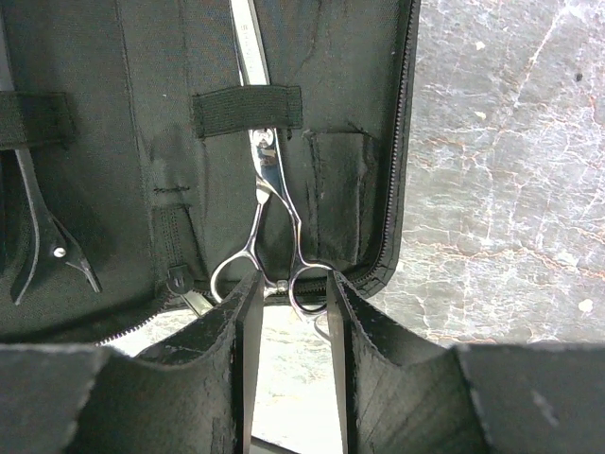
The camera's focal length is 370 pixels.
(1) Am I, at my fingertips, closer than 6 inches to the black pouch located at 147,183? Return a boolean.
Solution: True
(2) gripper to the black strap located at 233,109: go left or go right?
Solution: Left.
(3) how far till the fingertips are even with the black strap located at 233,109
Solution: 50 millimeters.
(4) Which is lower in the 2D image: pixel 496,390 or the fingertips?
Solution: Pixel 496,390.
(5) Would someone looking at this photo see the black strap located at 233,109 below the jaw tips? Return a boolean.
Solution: False.
